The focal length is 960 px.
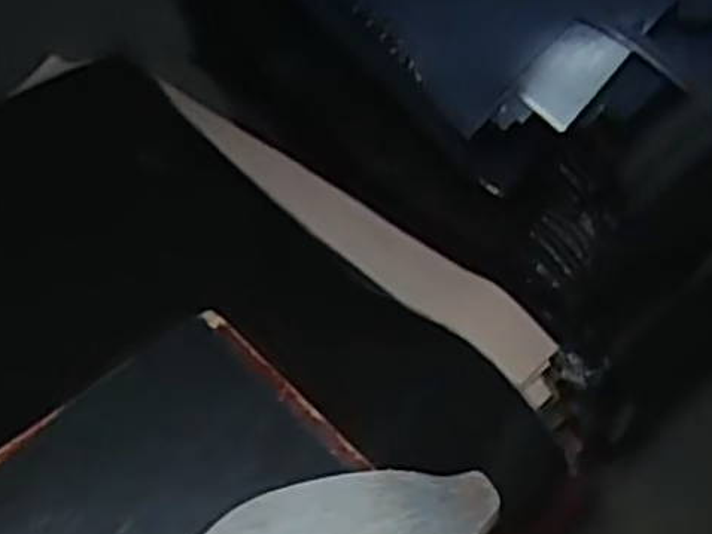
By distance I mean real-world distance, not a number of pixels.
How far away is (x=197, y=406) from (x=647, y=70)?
44.9 cm

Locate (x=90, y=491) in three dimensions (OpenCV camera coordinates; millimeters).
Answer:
(-171, 147, 633)

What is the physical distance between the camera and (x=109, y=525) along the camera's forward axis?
2.042 feet

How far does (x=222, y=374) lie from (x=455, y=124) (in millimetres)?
361

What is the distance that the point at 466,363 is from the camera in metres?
1.064

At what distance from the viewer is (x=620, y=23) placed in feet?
2.622

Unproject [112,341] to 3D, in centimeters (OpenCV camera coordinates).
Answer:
(-43.0, 13.5, 175.4)

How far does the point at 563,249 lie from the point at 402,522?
1.919 ft

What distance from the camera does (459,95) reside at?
0.892 m

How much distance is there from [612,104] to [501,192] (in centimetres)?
20.5

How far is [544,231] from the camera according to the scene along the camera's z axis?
1.067m

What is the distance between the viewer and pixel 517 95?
83.3cm

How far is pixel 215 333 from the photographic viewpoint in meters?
0.716

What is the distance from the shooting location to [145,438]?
0.651m

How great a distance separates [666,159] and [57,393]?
3.824 ft

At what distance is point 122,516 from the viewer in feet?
2.054

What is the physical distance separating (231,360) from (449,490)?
0.213m

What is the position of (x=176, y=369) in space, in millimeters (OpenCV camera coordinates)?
(-124, 73, 682)
